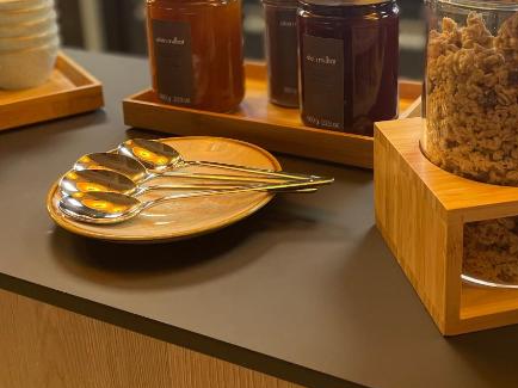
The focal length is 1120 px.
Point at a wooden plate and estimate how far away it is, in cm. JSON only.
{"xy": [183, 210], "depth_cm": 80.8}
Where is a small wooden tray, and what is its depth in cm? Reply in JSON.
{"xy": [263, 122], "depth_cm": 93.6}
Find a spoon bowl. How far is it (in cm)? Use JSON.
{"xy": [96, 183], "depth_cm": 82.6}
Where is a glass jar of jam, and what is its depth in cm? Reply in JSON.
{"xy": [347, 51], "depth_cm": 86.5}
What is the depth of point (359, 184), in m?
0.89
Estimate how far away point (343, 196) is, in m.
0.87
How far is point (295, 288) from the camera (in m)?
0.75
